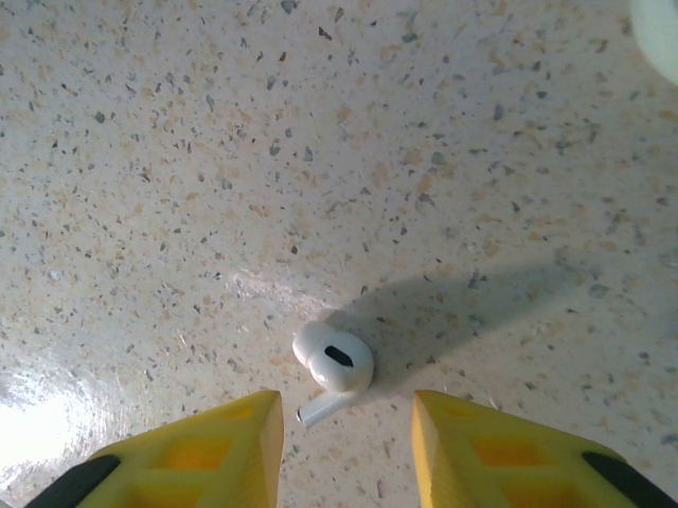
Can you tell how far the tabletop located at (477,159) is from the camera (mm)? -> 93 millimetres
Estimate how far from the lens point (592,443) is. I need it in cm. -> 6.5 centimetres
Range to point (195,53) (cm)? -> 11.3 centimetres
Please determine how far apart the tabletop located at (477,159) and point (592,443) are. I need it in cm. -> 5.9 centimetres
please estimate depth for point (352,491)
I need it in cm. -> 12.3 centimetres
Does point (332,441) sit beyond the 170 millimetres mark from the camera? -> No
